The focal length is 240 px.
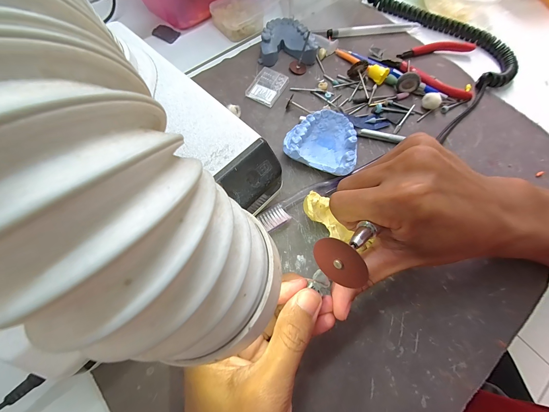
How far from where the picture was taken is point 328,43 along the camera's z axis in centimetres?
29.9

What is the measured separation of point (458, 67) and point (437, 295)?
0.932ft

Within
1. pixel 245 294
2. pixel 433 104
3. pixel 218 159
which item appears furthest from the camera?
pixel 433 104

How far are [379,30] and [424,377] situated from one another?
1.269 ft

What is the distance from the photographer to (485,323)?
0.200 meters

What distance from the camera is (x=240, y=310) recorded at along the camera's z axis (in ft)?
0.258

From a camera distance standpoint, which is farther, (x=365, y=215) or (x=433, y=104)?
(x=433, y=104)

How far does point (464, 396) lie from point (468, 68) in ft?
1.165

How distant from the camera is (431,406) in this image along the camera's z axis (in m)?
0.179

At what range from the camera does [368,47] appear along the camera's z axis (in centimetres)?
31.1

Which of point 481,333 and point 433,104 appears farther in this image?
point 433,104

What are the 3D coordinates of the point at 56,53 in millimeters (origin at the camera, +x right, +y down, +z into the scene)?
(-37, -26, 42)

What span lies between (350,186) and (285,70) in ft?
0.653

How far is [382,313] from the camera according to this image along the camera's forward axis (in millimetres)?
200

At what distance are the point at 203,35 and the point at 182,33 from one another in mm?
27

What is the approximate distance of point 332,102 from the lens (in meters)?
0.275

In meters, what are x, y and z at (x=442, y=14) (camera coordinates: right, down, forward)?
(0.225, -0.257, 0.326)

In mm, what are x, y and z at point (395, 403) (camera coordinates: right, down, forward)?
(89, 145, 178)

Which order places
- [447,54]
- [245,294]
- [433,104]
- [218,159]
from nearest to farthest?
[245,294]
[218,159]
[433,104]
[447,54]

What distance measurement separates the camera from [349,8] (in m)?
0.306

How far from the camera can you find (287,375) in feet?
0.398

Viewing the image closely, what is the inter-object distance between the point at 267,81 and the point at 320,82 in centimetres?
6.2
